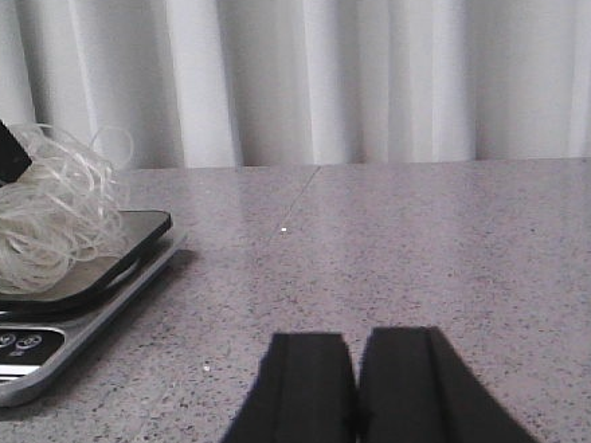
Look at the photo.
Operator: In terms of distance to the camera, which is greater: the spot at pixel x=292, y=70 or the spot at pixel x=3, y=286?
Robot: the spot at pixel x=292, y=70
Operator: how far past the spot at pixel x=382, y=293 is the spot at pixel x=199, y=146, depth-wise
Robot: approx. 34.7 cm
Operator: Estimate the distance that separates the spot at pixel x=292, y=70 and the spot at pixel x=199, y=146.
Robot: approx. 13.7 cm
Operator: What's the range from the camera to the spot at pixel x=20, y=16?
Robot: approx. 76.3 cm
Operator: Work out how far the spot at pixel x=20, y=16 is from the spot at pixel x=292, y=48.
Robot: approx. 30.8 cm
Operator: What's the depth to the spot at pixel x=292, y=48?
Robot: approx. 72.0 cm
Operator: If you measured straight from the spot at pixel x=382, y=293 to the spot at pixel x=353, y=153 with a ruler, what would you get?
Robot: approx. 33.9 cm
